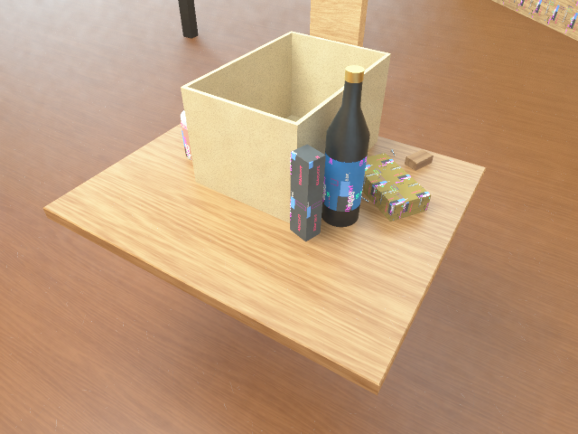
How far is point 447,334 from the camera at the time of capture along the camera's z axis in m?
1.406

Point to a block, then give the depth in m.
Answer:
[418, 159], 1.014 m

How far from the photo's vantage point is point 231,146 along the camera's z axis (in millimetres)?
848

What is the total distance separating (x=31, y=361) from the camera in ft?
4.356

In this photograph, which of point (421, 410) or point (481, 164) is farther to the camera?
point (481, 164)

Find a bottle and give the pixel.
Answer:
(346, 155)

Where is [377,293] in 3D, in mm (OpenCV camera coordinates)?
(149, 128, 745)

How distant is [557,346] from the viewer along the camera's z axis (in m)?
1.377

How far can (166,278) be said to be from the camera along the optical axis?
791 mm

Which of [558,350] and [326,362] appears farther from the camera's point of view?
[558,350]

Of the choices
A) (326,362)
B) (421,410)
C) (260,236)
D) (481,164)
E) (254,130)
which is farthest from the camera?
(481,164)

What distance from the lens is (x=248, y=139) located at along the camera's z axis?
2.664 feet

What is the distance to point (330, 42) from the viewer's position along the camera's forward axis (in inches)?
40.54

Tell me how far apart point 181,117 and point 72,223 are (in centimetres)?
31.9

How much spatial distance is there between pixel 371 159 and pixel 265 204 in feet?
0.871

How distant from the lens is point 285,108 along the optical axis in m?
1.177

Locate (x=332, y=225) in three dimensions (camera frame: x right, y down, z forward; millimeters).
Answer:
(86, 17, 873)

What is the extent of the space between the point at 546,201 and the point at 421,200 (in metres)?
1.350

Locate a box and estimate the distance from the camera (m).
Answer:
(306, 192), 0.763 m

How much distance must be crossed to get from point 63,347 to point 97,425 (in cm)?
29.8
